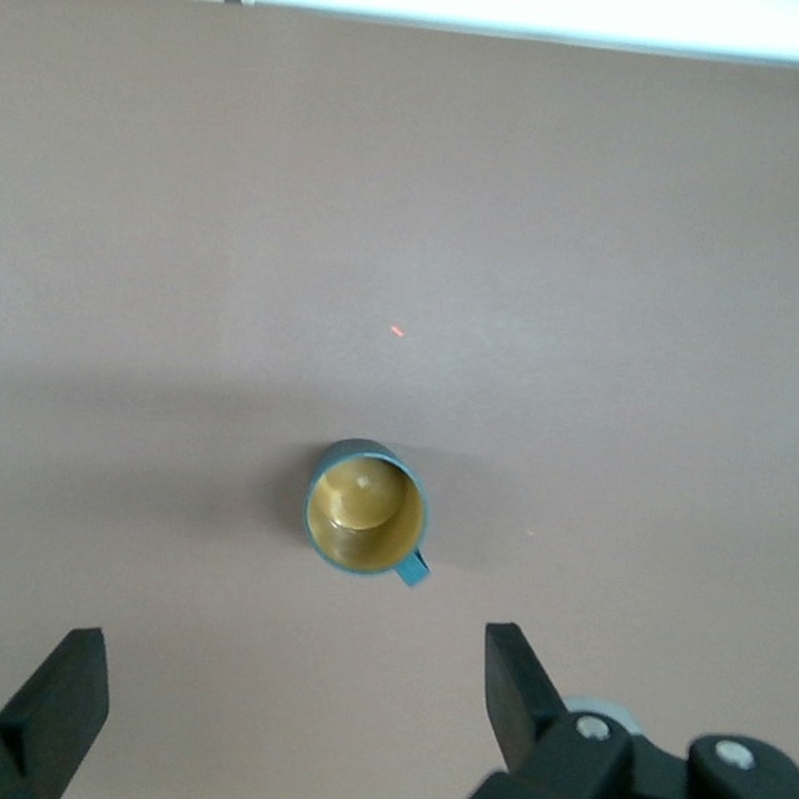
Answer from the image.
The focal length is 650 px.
**how wide is the cup, more than 4.8 cm? Format: JSON**
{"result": true}

**Checking: how far is the cup from my camera right now in cm? Format: JSON**
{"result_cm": 51.3}

